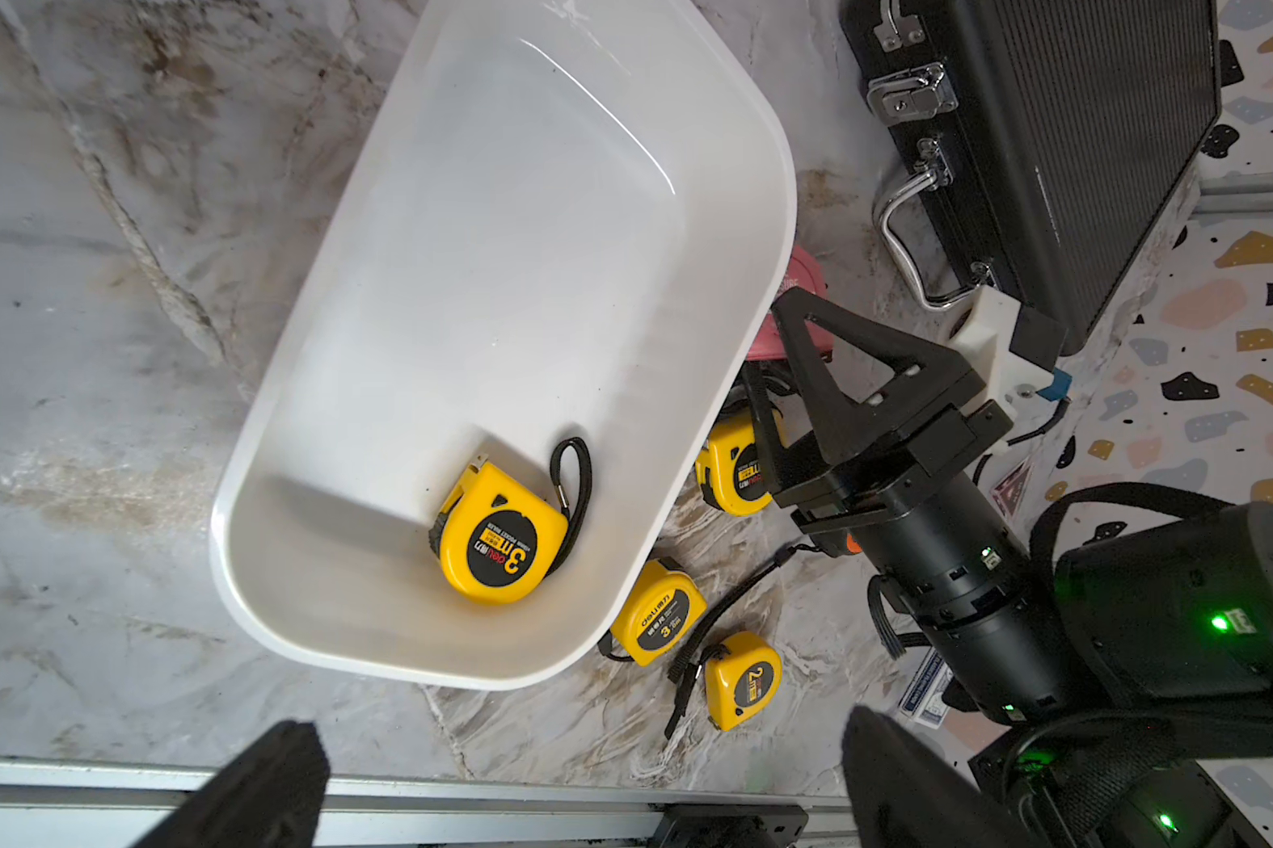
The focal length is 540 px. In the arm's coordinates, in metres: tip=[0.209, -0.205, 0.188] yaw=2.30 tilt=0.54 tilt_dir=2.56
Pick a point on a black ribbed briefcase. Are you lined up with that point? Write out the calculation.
Black ribbed briefcase: at (1032, 44)
Where the gripper would land: (385, 439)
Gap right in the picture ~ 0.319 m
Gap up in the picture ~ 0.162 m
Picture right, in the arm's axes = (cos(yaw), sin(yaw)) = (cos(2.30), sin(2.30)) = (-0.666, 0.746)
Picture up, in the arm's axes = (-sin(yaw), cos(yaw)) = (-0.746, -0.666)
Move = gap right * picture right + gap up * picture up = 0.319 * (-0.666, 0.746) + 0.162 * (-0.746, -0.666) = (-0.333, 0.130) m
New position = tip + move = (0.209, -0.205) + (-0.333, 0.130) = (-0.124, -0.075) m
Distance to move = sqrt((-0.333)**2 + 0.130**2) = 0.357 m
Lined up (within 0.02 m)? 0.357 >= 0.02, so no
